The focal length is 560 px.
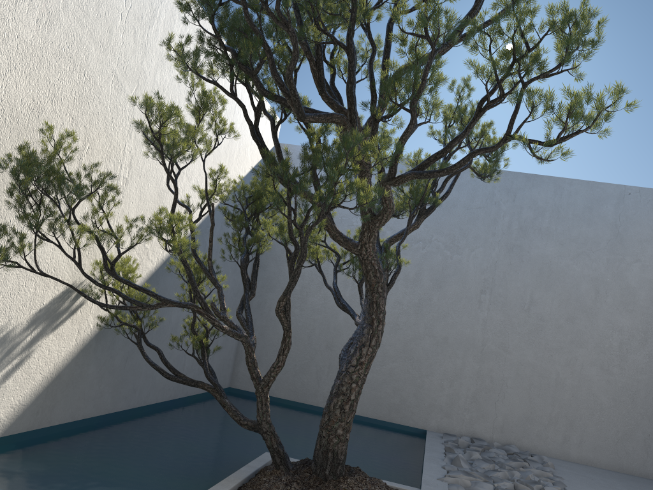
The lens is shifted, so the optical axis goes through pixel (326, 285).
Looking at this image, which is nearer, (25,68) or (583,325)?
(25,68)

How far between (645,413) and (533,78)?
445 centimetres

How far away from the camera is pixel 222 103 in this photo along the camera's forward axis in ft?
10.8

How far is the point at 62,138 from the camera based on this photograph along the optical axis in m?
2.52

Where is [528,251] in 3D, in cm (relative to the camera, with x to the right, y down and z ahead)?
(203, -34, 568)

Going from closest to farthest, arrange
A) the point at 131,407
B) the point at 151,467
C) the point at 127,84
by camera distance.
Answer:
the point at 151,467
the point at 127,84
the point at 131,407

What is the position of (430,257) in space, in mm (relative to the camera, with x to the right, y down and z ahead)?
(1077, -296, 5864)

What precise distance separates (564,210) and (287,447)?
12.0 ft

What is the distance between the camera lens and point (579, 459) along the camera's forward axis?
5406mm

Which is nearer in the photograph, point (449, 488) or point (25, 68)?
point (25, 68)

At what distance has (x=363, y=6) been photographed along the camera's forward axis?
101 inches

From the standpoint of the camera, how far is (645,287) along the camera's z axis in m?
5.45

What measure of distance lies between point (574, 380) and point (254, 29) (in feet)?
15.3

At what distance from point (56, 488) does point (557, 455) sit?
4.58 metres

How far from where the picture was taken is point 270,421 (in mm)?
3007

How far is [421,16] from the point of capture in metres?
1.94

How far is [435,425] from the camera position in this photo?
5.69 metres

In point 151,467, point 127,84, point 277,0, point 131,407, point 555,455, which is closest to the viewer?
point 277,0

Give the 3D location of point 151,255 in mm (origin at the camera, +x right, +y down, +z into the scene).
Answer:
(-1262, -219, 4065)

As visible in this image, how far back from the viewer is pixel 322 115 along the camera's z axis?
2.53 meters

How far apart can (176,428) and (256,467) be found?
1.01 meters

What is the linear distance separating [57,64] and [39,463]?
1.99 meters

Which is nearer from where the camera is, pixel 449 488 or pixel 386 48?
pixel 386 48
